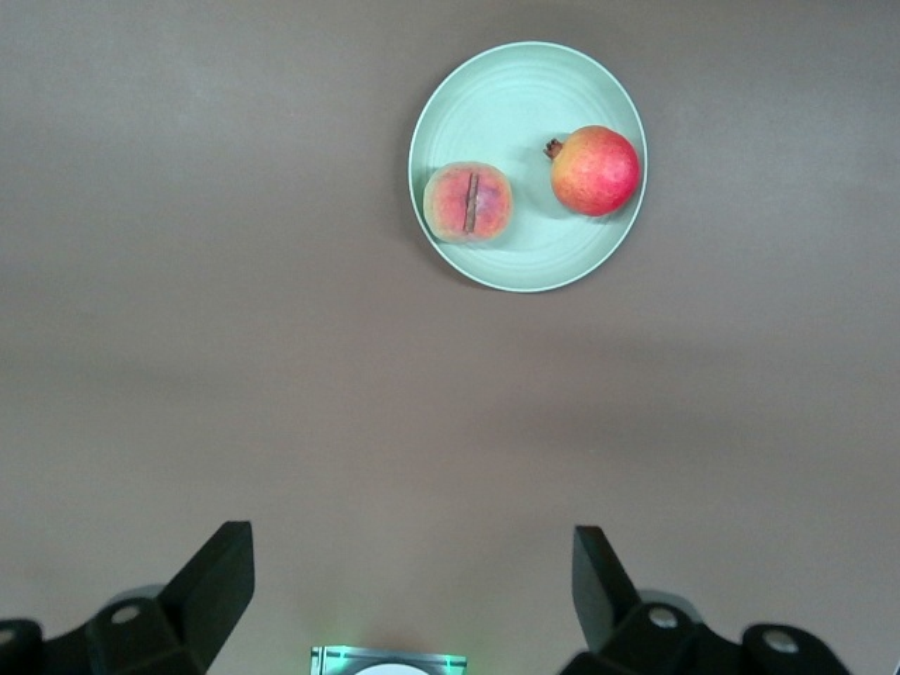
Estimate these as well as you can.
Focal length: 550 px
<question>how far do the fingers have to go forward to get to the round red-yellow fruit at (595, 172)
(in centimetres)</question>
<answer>approx. 32.6 centimetres</answer>
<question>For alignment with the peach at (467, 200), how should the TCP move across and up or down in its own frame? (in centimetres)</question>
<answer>right: 2.5 centimetres, then up: 13.9 centimetres</answer>
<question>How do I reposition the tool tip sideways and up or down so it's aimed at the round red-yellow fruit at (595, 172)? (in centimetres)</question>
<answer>right: 13.7 centimetres, then up: 16.8 centimetres</answer>
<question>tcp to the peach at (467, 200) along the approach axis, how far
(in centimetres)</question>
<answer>approx. 29.1 centimetres</answer>
